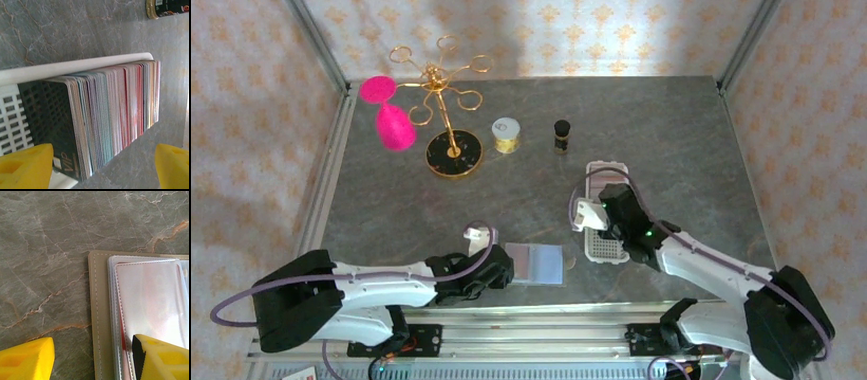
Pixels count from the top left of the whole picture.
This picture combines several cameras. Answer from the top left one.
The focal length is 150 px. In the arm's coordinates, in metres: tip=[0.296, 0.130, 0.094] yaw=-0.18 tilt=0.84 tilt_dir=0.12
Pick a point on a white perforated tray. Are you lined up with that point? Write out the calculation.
White perforated tray: at (0, 118)
Spot straight below the gripper: (79, 137)
Offset right in the picture ≈ -0.035 m
Offset up in the picture ≈ 0.010 m
Picture right, in the arm's axes = (cos(yaw), sin(yaw)) = (cos(-0.18), sin(-0.18)) = (0.984, -0.179)
Picture up, in the arm's axes = (-sin(yaw), cos(yaw)) = (0.179, 0.984)
Move = offset right · picture right + offset up · picture up = -0.035 · (0.984, -0.179) + 0.010 · (0.179, 0.984) = (-0.033, 0.016) m
New position = tip + move = (0.296, 0.130) + (-0.033, 0.016) = (0.263, 0.146) m
Distance to move = √((-0.033)² + 0.016²) = 0.037 m
Lined up (within 0.02 m)? 0.037 ≥ 0.02, so no
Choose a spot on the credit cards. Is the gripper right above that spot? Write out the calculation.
Credit cards: at (110, 114)
Spot straight below the gripper: (79, 137)
Offset right in the picture ≈ 0.034 m
Offset up in the picture ≈ 0.007 m
Picture right, in the arm's axes = (cos(yaw), sin(yaw)) = (cos(-0.18), sin(-0.18)) = (0.984, -0.179)
Picture up, in the arm's axes = (-sin(yaw), cos(yaw)) = (0.179, 0.984)
Move = offset right · picture right + offset up · picture up = 0.034 · (0.984, -0.179) + 0.007 · (0.179, 0.984) = (0.035, 0.001) m
New position = tip + move = (0.296, 0.130) + (0.035, 0.001) = (0.331, 0.131) m
Distance to move = √(0.035² + 0.001²) = 0.035 m
Lined up (within 0.02 m)? 0.035 ≥ 0.02, so no
